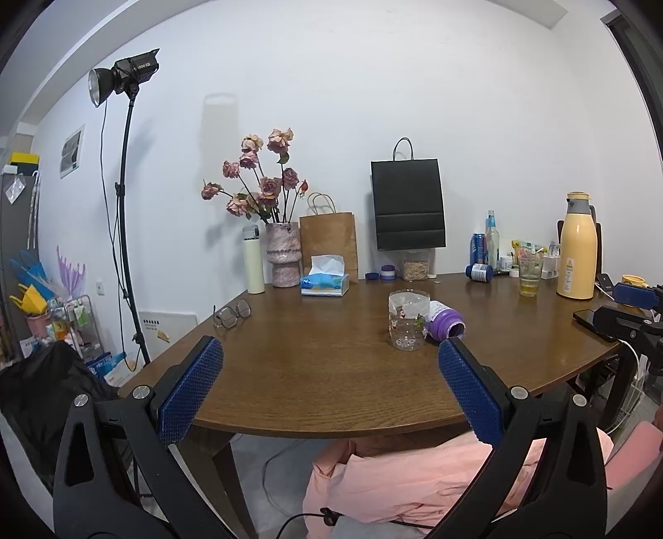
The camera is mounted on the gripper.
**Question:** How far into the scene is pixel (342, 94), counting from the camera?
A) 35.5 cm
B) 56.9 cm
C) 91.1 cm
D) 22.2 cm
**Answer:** C

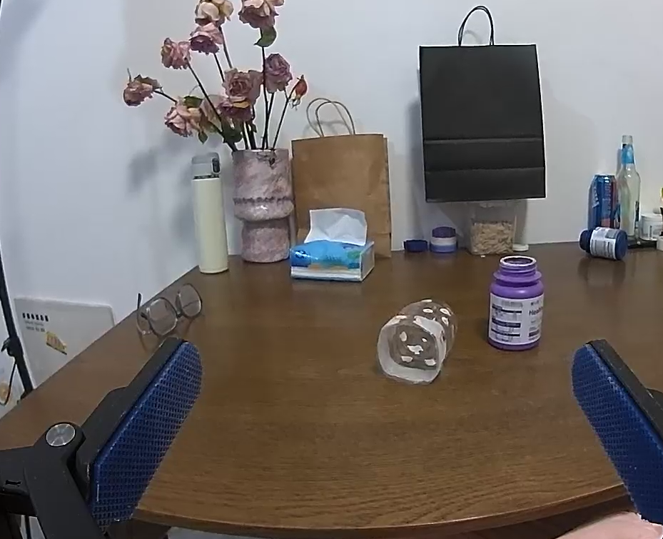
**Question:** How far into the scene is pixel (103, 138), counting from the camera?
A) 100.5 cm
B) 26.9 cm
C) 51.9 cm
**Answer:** A

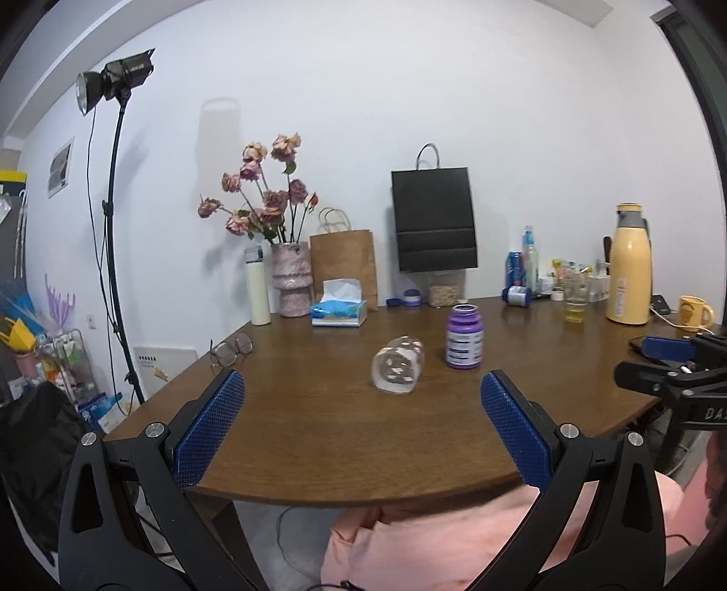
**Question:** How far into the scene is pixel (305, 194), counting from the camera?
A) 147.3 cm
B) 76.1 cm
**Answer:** B

